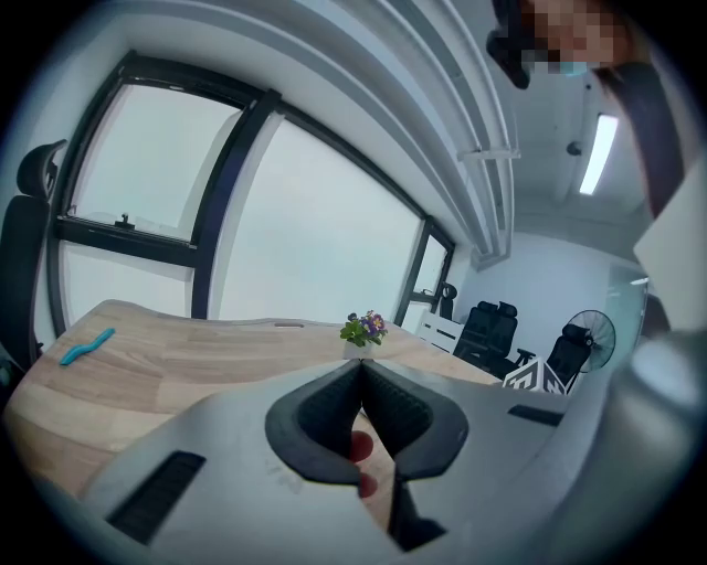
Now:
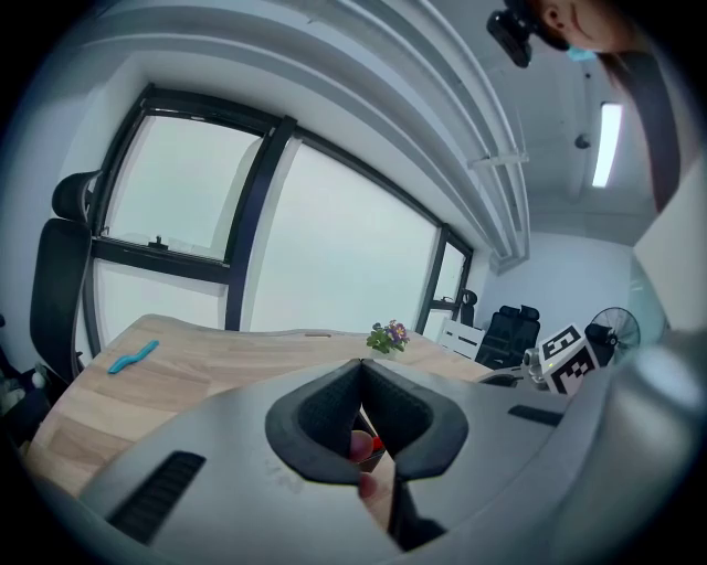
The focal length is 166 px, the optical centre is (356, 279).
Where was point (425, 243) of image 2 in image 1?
[408, 234]
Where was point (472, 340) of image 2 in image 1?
[450, 333]
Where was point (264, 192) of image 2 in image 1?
[238, 168]
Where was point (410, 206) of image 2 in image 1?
[394, 195]
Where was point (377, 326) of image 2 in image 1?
[352, 316]
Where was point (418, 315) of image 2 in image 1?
[397, 306]
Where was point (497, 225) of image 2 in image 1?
[481, 221]
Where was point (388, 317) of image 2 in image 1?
[364, 307]
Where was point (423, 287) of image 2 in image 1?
[404, 279]
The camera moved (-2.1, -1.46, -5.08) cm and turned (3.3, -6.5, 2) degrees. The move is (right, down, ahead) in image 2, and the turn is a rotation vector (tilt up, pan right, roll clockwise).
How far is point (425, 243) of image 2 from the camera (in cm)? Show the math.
In image 1: (408, 234)
Lens distortion: small
With the camera's turn undone = (408, 234) rotated by (-3.3, 6.5, -2) degrees = (427, 240)
Shift in y = 240 - 243 = -3 px, too small to triangulate
Estimated depth ~ 158.7 cm
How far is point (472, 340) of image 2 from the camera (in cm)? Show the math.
In image 1: (450, 333)
Lens distortion: too large to triangulate
Estimated depth ~ 111.1 cm
